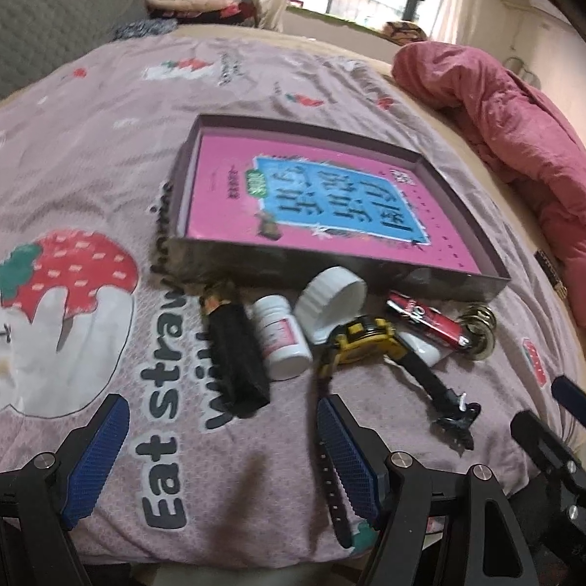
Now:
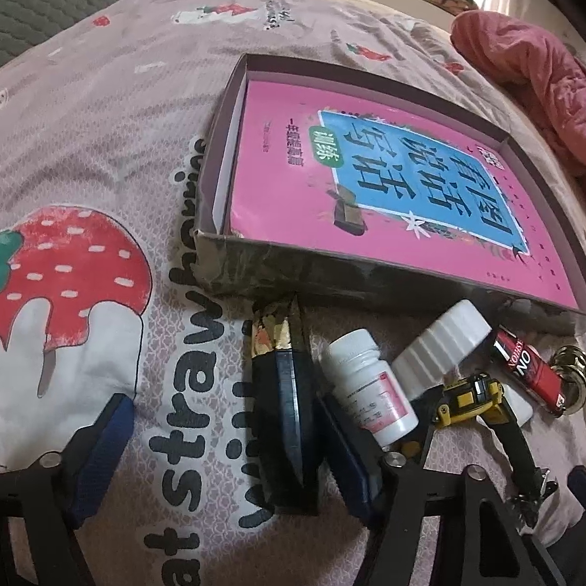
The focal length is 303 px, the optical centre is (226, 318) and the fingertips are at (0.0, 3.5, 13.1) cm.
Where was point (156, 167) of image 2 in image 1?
[136, 203]
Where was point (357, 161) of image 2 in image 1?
[279, 192]
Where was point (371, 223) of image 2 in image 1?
[285, 232]
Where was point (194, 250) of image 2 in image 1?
[166, 255]
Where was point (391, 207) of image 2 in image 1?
[302, 221]
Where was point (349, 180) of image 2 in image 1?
[271, 206]
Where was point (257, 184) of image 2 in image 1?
[205, 212]
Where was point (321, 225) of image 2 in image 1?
[249, 235]
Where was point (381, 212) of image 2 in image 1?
[293, 225]
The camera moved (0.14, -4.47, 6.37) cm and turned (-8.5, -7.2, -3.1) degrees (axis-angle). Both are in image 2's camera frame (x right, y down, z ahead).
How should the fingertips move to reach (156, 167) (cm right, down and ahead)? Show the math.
In image 1: (136, 203)
Lens distortion: too large to triangulate
Estimated depth ≈ 16.2 cm
Right of the camera ≈ -4.2 cm
Down from the camera ≈ -9.1 cm
Offset = (right, down, depth) − fingertips = (-4.2, -9.1, 16.2) − (0.0, 3.5, 13.1) = (-4.2, -12.6, 3.1) cm
Would the fingertips close on that exact spot? no
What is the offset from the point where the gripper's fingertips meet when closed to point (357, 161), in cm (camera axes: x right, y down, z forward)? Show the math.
In image 1: (279, 192)
Lens distortion: too large to triangulate
Estimated depth ≈ 16.2 cm
Right of the camera ≈ 8.4 cm
Down from the camera ≈ -10.1 cm
Offset = (right, down, depth) − fingertips = (8.4, -10.1, 16.2) − (0.0, 3.5, 13.1) = (8.4, -13.6, 3.1) cm
Would the fingertips close on that exact spot? no
